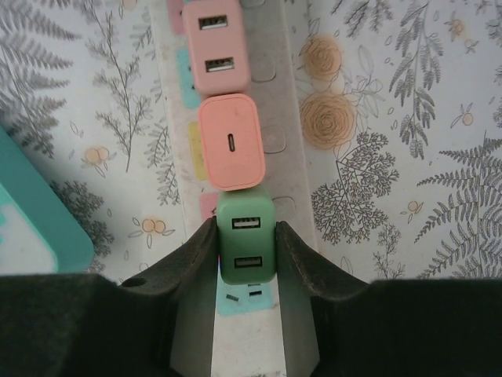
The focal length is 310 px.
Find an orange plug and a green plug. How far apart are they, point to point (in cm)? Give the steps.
Orange plug: pixel (231, 141), depth: about 14.1 cm
Green plug: pixel (246, 251), depth: about 13.7 cm
Difference across the image: about 5.0 cm
Depth difference = 14.1 - 13.7 = 0.4 cm
Total distance = sqrt(difference across the image^2 + depth difference^2) = sqrt(5.0^2 + 0.4^2) = 5.0 cm
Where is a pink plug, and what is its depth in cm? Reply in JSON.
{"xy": [218, 45], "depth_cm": 13.6}
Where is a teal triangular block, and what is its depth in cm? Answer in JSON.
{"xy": [30, 213], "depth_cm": 17.3}
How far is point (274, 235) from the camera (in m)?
0.139
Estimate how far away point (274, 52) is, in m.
0.181
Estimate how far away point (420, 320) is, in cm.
3.2
